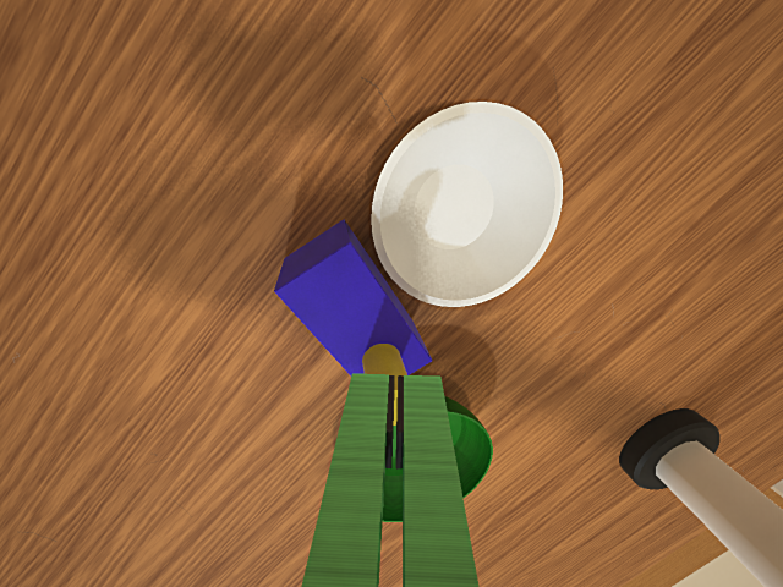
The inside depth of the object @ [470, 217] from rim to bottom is 0.8 in.
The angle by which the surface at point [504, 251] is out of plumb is 46 degrees.
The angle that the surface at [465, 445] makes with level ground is 61 degrees.
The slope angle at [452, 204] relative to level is 0 degrees.
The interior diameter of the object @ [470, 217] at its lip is 3.5 in.
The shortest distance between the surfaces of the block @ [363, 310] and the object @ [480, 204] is 0.2 in.
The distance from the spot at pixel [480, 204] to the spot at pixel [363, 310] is 3.4 in.
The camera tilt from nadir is 28 degrees.
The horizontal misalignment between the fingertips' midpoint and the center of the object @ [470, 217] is 2.5 in.
